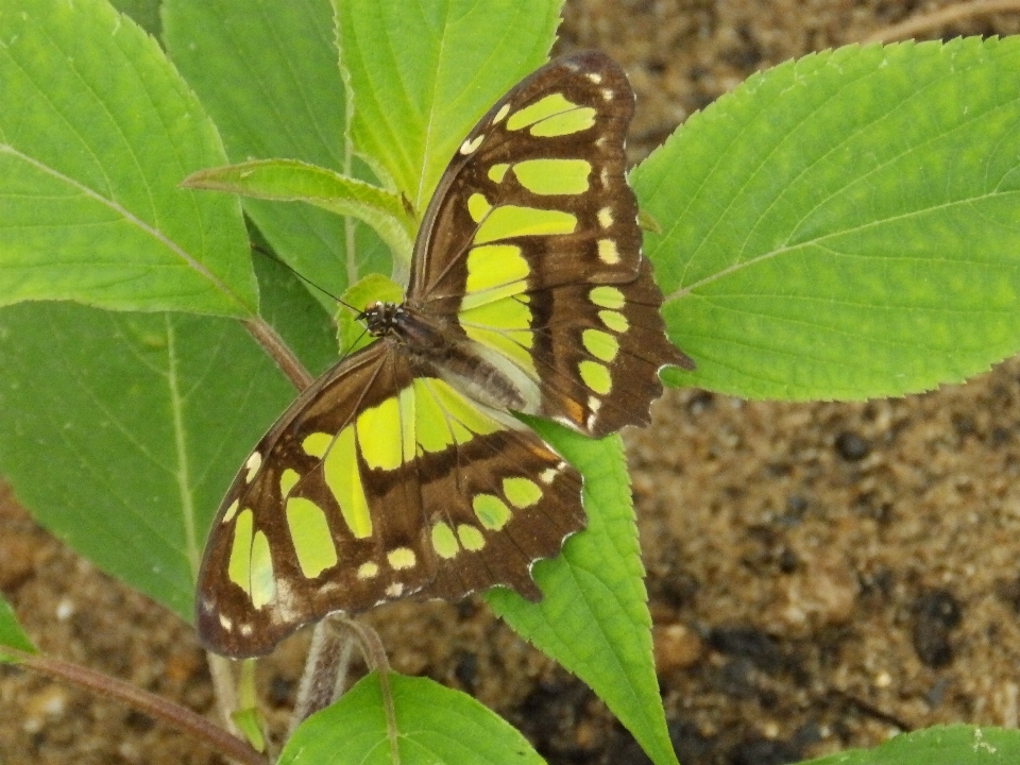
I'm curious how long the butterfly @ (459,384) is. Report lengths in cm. It measures roughly 8.1 centimeters.
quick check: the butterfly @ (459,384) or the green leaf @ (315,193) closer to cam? The green leaf is nearer the lens.
